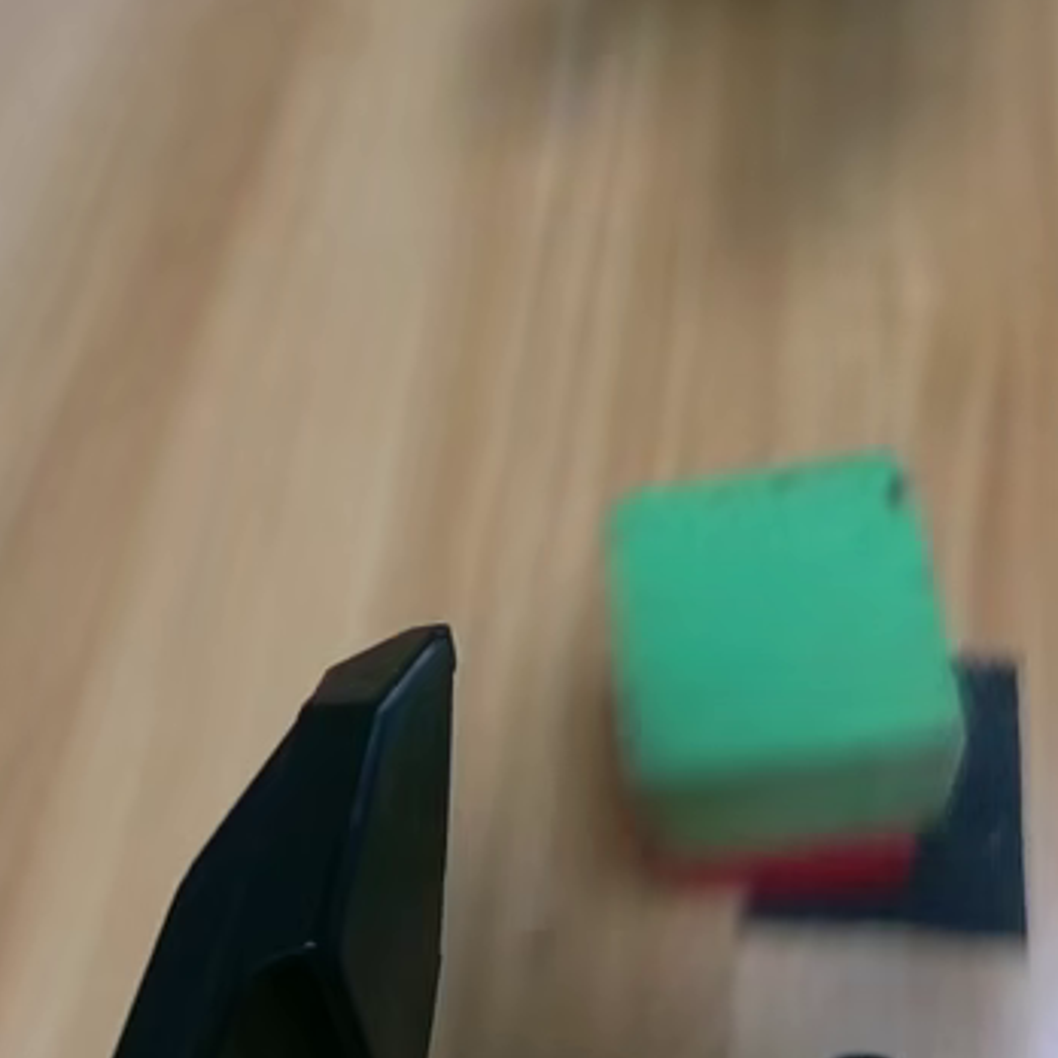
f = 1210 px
### How wide do my fingers need to spread to hold the green block? Give it in cm.
For the green block, the width is 4.2 centimetres.

### The green block — depth? Give it in cm.
The z-distance from the camera to the green block is 14.8 centimetres.

